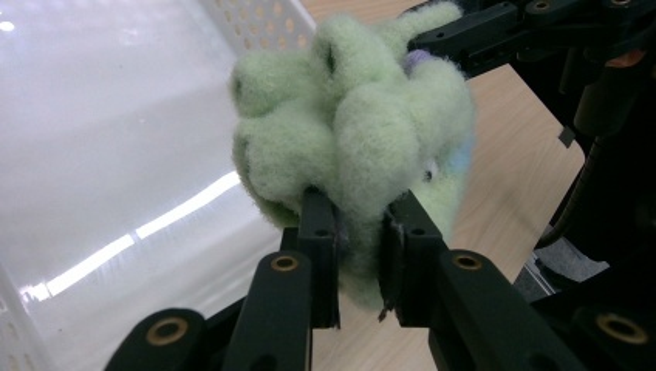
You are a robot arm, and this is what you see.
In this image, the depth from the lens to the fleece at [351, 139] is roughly 77 millimetres.
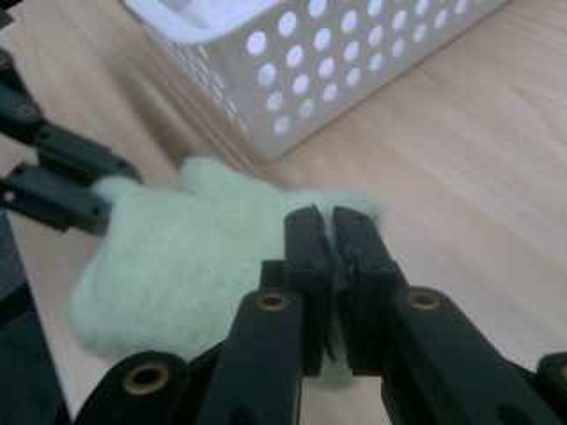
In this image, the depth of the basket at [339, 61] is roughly 178 millimetres.
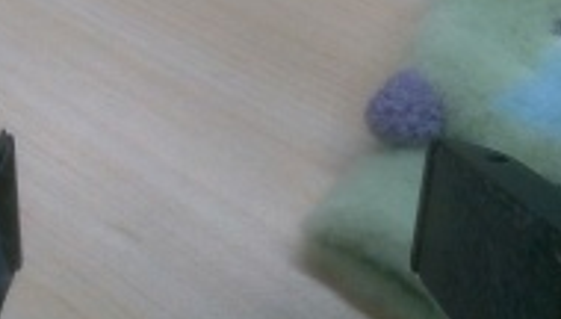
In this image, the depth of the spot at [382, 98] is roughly 150 millimetres.
